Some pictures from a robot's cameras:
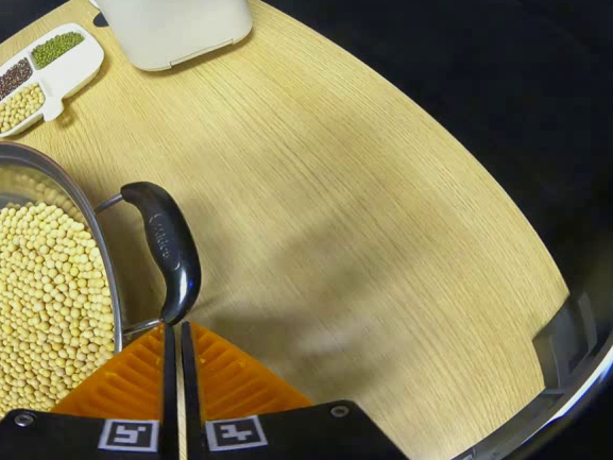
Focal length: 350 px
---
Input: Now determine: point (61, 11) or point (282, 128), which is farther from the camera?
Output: point (61, 11)
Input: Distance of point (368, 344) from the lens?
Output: approximately 0.187 meters
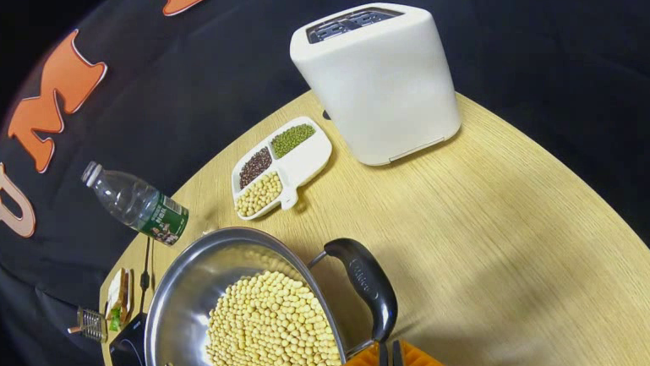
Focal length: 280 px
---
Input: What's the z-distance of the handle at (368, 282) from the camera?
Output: approximately 0.127 meters
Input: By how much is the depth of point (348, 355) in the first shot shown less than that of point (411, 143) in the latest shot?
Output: 0.057 meters
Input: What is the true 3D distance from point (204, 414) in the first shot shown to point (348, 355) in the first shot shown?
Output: approximately 0.118 meters
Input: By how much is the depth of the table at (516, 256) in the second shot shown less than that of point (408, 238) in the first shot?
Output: 0.056 meters
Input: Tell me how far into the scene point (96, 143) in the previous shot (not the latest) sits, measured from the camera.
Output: approximately 0.223 meters
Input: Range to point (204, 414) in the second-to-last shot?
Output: approximately 0.081 meters
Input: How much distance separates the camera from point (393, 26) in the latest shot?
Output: approximately 0.162 meters
